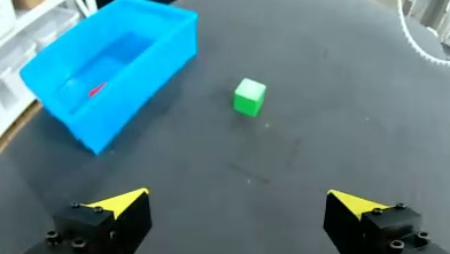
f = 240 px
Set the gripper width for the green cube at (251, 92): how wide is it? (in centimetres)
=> ~3.6 cm.
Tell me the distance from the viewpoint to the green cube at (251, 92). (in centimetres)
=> ~28.8 cm.
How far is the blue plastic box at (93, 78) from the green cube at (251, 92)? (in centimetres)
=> ~24.2 cm.
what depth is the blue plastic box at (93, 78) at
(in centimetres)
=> ~32.3 cm.
